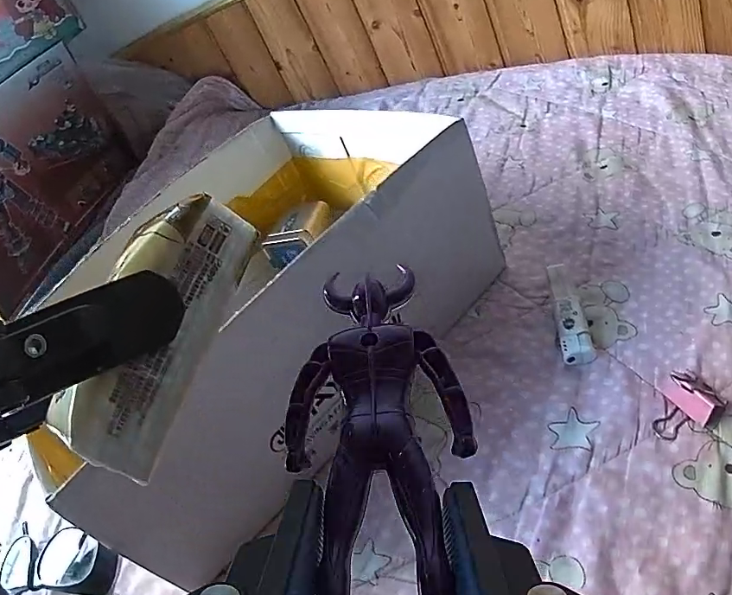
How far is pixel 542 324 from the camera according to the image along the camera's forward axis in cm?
32.2

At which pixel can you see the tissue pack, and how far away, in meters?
[182,367], 0.130 meters

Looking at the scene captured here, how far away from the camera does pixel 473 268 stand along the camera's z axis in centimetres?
34.7

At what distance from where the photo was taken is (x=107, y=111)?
930 millimetres

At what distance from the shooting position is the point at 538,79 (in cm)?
58.7

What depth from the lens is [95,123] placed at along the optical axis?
90.6 centimetres

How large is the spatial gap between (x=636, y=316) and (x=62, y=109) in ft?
3.215

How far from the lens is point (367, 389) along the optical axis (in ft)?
0.414

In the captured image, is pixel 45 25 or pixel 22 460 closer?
pixel 22 460

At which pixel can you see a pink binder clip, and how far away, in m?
[692, 400], 0.235 m

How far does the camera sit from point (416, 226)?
0.299 meters

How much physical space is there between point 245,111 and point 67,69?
0.377 metres

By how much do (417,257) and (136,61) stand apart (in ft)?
2.871

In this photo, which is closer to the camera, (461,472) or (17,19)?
(461,472)

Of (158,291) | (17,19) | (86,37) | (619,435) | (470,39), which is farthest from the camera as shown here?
(86,37)

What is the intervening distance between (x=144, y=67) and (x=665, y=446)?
1.009m

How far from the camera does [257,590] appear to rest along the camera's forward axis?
3.12 inches

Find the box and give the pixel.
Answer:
(407, 258)

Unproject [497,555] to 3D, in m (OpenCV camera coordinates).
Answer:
(0.024, 0.047, 0.087)

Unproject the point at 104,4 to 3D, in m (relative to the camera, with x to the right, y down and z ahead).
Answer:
(-0.504, -0.582, 0.830)
